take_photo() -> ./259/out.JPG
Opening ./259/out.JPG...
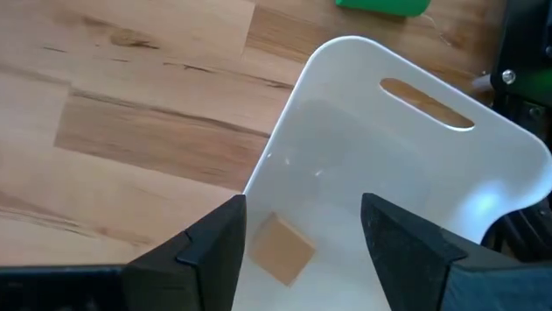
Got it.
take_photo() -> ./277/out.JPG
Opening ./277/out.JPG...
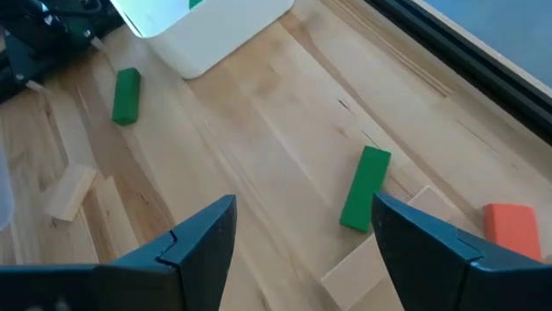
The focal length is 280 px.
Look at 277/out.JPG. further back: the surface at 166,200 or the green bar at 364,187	the surface at 166,200
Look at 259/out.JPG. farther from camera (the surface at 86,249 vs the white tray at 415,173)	the white tray at 415,173
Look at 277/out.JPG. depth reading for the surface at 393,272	8.9 cm
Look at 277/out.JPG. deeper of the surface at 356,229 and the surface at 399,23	the surface at 399,23
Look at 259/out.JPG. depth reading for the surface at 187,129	19.6 cm
